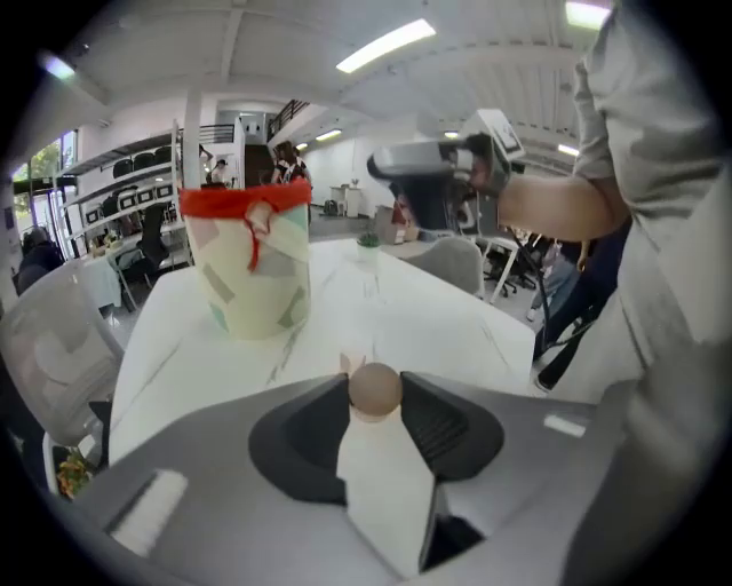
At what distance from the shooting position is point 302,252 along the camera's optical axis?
236 millimetres

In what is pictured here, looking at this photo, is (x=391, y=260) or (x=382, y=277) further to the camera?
(x=391, y=260)

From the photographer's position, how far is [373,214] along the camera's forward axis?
4.151 m

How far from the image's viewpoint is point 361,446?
0.136 metres

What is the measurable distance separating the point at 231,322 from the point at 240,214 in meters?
0.153

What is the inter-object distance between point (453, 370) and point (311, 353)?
20.3 centimetres

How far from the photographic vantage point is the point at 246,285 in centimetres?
18.1

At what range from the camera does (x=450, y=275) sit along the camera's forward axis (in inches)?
35.35

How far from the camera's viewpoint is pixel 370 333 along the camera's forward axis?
27.0 centimetres

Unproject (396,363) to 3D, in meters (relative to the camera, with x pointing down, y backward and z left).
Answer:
(0.104, -0.225, -0.036)

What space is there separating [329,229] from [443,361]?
156.97 inches

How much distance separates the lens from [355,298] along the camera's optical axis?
35.1cm

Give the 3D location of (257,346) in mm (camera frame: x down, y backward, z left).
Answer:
(86, -221, 167)

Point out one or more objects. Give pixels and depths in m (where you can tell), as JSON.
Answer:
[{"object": "container", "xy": [257, 268], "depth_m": 0.179}, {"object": "small round wooden block", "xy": [375, 388]}]

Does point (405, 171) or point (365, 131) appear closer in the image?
point (405, 171)

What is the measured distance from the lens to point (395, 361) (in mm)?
228

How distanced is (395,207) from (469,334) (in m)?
3.595

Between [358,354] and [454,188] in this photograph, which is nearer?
[454,188]
